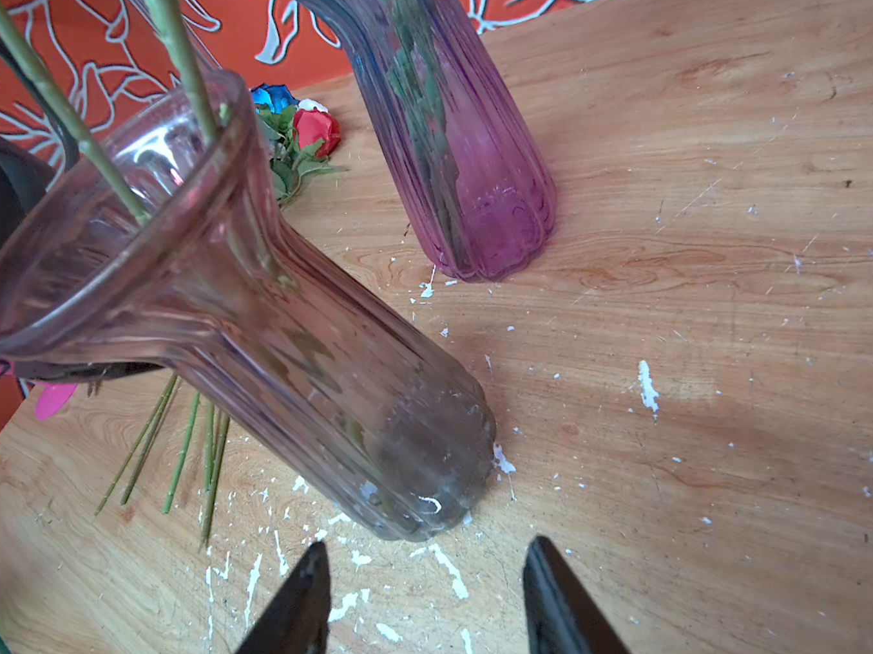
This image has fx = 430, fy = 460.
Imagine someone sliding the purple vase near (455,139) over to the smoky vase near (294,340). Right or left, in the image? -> left
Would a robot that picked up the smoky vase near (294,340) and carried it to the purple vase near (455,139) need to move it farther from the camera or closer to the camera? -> farther
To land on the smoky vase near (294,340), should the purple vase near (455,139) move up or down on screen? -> down
